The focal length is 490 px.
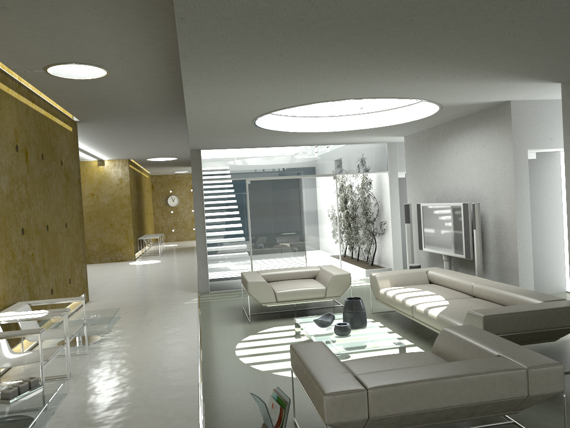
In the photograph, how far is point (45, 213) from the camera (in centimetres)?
691

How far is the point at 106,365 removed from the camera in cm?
526

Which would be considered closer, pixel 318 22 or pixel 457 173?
pixel 318 22

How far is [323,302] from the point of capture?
7836 mm

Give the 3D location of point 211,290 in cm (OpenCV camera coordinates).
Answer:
(-139, 145, 936)

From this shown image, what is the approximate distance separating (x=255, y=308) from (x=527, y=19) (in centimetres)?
563

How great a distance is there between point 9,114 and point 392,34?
15.2 feet

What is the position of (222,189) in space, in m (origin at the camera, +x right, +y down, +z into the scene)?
(-1.19, -0.46, 9.37)

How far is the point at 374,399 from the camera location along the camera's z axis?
2713 mm

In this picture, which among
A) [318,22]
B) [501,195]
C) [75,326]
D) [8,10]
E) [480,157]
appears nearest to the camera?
[318,22]

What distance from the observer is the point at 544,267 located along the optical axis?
6329 millimetres

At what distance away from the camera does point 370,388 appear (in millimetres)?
2721

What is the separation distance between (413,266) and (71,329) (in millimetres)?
5253

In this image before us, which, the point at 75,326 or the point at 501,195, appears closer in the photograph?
the point at 75,326

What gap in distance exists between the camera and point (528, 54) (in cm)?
399

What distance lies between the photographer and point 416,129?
816cm

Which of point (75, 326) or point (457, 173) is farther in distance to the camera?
point (457, 173)

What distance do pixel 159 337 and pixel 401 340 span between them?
298 centimetres

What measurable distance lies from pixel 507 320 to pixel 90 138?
9.68 m

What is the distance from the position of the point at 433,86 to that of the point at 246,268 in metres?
5.54

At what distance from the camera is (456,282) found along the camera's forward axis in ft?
19.6

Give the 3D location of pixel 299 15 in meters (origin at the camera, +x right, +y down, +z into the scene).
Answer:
(0.09, -1.15, 2.87)

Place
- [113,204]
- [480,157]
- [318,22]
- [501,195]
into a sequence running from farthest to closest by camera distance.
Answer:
1. [113,204]
2. [480,157]
3. [501,195]
4. [318,22]
